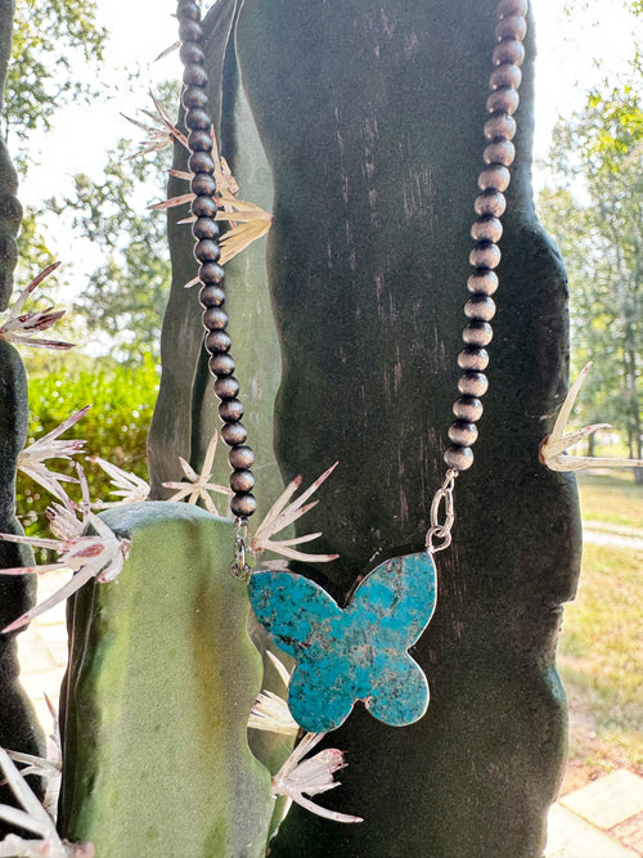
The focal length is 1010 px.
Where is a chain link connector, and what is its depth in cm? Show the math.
Pixel: (448, 515)
Edges: (434, 553), (450, 468)
Apparent size = sqrt((450 - 434)^2 + (553 - 468)^2) = 86 px
Real size: about 1.9 cm
Depth = focal length * real size / apparent size = 1010 * 1.9 / 86 = 22.3 cm
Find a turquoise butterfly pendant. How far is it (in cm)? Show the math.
Pixel: (351, 641)
Edges: (266, 630), (410, 646)
Apparent size = sqrt((410 - 266)^2 + (646 - 630)^2) = 145 px
Real size: about 3.2 cm
Depth = focal length * real size / apparent size = 1010 * 3.2 / 145 = 22.3 cm
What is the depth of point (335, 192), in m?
0.24
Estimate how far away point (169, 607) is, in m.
0.21
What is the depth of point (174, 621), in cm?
20.9
